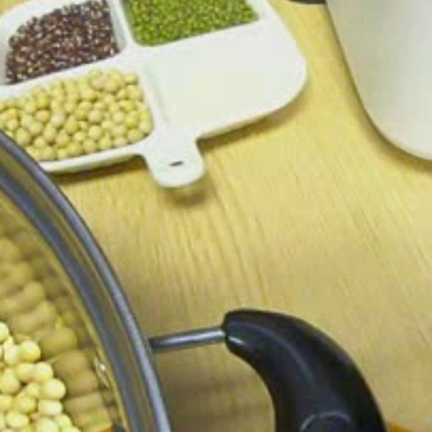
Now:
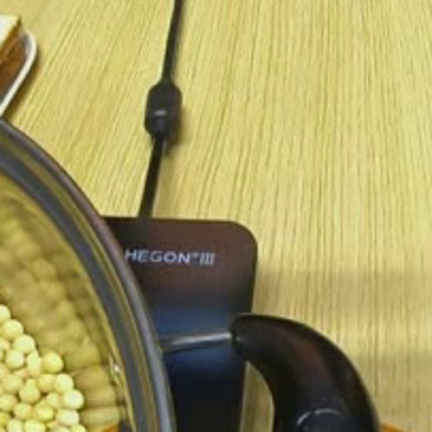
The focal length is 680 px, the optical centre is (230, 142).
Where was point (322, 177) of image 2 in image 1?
out of view
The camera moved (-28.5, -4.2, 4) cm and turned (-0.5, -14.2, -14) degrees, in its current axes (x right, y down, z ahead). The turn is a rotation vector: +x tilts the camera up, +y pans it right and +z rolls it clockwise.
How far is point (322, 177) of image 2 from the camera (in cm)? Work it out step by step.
In image 1: out of view, so can't triangulate
Depth: about 32.7 cm
